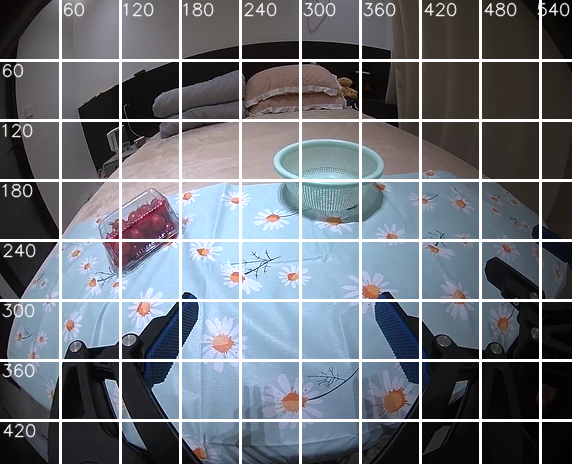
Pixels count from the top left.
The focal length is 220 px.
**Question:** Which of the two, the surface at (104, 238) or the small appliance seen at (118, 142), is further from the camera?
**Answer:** The farther one is the small appliance seen at (118, 142).

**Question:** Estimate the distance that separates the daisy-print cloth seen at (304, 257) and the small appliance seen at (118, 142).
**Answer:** About 1.826 m.

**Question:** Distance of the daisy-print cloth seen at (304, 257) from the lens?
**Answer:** The camera is 0.311 m from the daisy-print cloth seen at (304, 257).

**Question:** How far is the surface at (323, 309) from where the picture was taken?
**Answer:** The depth is 0.241 m.

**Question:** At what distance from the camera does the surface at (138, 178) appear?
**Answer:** Looks like 0.656 m.

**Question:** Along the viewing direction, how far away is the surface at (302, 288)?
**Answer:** It's about 0.269 m away.

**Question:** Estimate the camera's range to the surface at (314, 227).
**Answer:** It's about 0.358 m away.

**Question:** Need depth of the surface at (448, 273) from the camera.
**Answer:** 0.250 m, roughly.

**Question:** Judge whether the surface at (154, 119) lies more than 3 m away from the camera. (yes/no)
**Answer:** No

